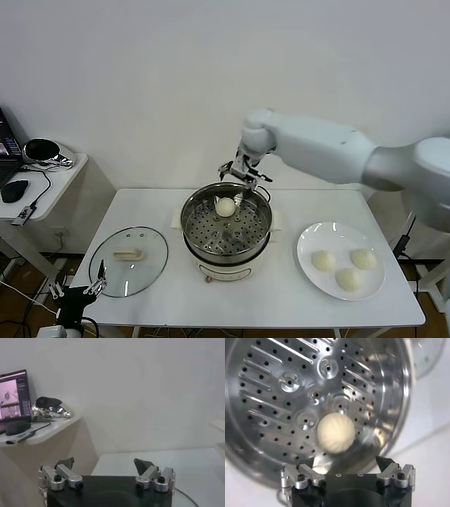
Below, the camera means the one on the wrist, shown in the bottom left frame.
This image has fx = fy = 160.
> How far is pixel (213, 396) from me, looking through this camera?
Roughly 65.4 centimetres
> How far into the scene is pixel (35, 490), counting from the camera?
Roughly 88.5 centimetres
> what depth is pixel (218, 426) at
Roughly 34.1 centimetres
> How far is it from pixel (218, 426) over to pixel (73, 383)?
Roughly 57.9 centimetres
